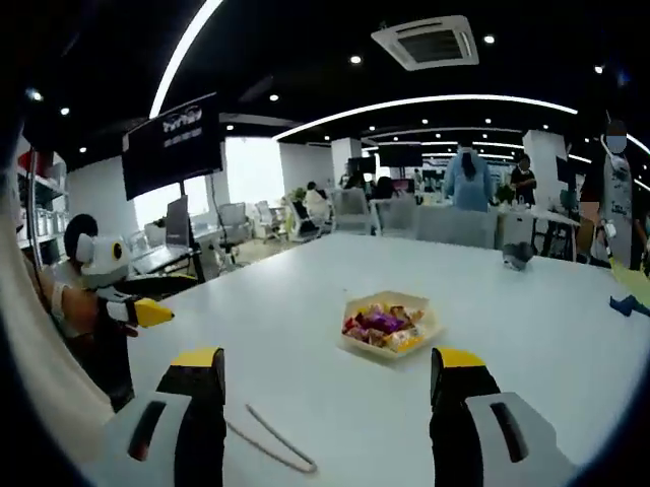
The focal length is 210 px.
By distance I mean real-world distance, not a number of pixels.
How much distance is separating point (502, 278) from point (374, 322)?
48.7cm

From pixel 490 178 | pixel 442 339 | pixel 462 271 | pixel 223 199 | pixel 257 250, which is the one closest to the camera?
pixel 442 339

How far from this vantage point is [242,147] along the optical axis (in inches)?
183.80

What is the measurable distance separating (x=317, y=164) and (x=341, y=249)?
596.2cm

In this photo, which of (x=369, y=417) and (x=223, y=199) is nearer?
(x=369, y=417)

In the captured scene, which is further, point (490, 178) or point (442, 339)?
point (490, 178)

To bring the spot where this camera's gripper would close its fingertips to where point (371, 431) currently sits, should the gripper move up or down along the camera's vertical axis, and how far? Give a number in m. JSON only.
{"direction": "down", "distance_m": 0.179}

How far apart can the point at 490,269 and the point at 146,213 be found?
4.787 meters

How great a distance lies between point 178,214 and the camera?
816 mm

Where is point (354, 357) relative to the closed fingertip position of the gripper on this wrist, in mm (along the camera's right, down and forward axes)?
(35, 135, 218)

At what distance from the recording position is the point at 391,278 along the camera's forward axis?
0.643m

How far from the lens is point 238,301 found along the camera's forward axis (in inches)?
22.57

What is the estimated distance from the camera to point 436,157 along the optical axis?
17.471ft

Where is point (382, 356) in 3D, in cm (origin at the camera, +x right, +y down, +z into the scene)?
(9.4, 18.8, 33.8)

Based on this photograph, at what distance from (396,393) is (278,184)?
19.288ft

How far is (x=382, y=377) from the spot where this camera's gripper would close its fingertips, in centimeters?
23.2

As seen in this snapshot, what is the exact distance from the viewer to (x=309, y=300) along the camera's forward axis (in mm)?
559

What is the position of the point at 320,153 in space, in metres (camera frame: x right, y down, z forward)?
(-0.272, -3.098, 6.368)

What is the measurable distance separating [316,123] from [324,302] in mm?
5064

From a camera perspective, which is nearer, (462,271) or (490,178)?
(462,271)

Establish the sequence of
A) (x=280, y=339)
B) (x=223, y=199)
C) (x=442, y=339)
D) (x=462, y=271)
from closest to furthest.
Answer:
1. (x=442, y=339)
2. (x=280, y=339)
3. (x=462, y=271)
4. (x=223, y=199)

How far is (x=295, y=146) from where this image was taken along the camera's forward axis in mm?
5714

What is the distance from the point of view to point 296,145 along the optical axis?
18.797 ft

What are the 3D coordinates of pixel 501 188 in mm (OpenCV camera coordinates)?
(2314, -839, 2107)

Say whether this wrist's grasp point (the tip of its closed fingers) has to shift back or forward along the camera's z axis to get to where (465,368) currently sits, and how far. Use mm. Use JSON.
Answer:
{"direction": "back", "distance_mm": 56}

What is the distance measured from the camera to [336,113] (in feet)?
13.130

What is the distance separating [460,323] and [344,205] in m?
2.097
